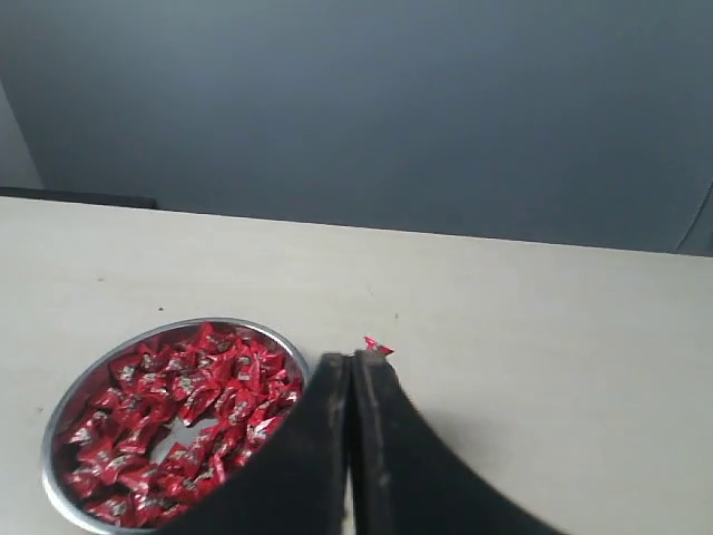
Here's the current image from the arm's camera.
The range from the camera to the bowl at x=50, y=447 is 46.6 centimeters.
Between the surface at x=409, y=182 and the surface at x=416, y=55, the one that lies farther from the camera is the surface at x=409, y=182.
Of the surface at x=548, y=470 and the surface at x=520, y=200, the one nearer the lens is the surface at x=548, y=470.
The surface at x=195, y=226 sits 80.8 centimeters from the camera.
Along the camera's viewing axis, the surface at x=674, y=39 is 88.9 centimeters out.
The segment joining the surface at x=240, y=219 and the bowl at x=50, y=447 has a length of 42.8 centimeters.
